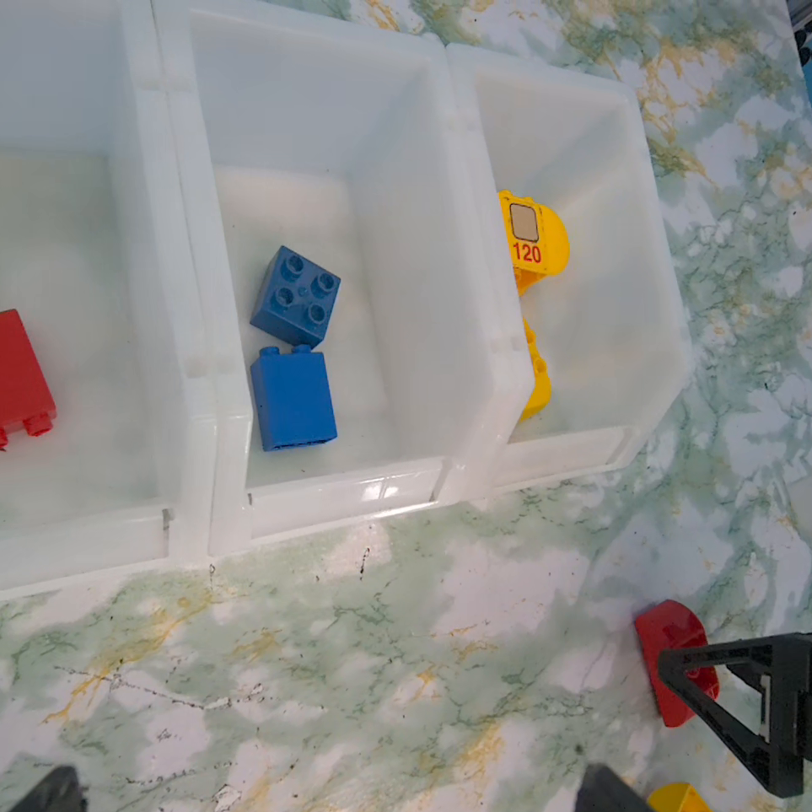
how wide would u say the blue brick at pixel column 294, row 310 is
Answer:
about 3.2 centimeters
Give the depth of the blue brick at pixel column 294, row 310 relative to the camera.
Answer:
about 25.4 centimeters
